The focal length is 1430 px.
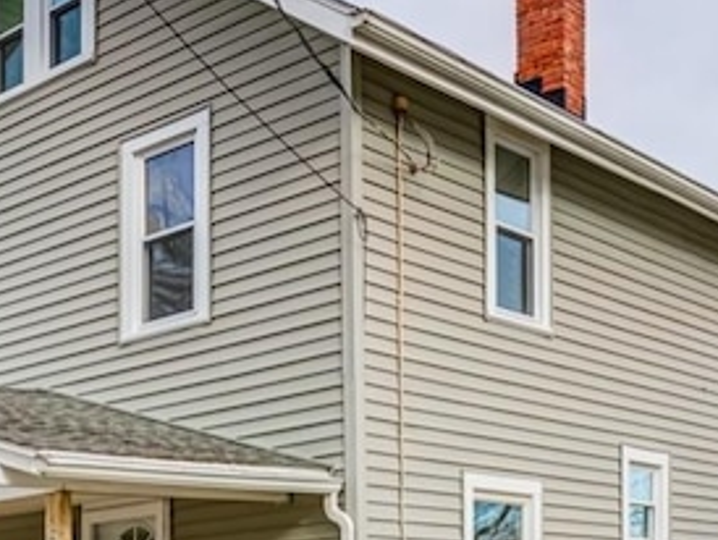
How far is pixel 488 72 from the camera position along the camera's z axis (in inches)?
422

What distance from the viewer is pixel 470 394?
11006mm

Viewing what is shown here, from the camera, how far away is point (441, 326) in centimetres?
1077

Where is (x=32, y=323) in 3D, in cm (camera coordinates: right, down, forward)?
(-280, 45, 1215)

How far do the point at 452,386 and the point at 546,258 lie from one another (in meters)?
1.77

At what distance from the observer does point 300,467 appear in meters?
9.68

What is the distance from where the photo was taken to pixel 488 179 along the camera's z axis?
37.7ft

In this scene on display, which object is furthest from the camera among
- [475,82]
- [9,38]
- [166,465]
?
[9,38]

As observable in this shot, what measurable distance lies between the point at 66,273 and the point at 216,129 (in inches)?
77.7

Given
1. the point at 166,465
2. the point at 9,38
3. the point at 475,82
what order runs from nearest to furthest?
the point at 166,465 → the point at 475,82 → the point at 9,38

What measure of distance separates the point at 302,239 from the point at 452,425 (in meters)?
1.83

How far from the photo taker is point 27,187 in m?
12.4

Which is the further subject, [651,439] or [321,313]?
[651,439]

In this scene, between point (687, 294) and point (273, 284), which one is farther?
point (687, 294)

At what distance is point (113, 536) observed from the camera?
11.1 meters

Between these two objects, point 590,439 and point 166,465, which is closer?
point 166,465

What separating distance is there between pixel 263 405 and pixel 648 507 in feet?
15.3

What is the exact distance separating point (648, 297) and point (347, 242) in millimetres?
4404

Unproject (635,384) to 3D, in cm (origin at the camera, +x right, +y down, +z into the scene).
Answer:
(247, 104, 1318)

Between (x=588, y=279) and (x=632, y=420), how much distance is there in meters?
1.44

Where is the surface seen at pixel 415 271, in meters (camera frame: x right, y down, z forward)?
(0.40, 0.02, 10.56)

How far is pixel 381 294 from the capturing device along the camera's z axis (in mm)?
10152

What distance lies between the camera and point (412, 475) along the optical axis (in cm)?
1028
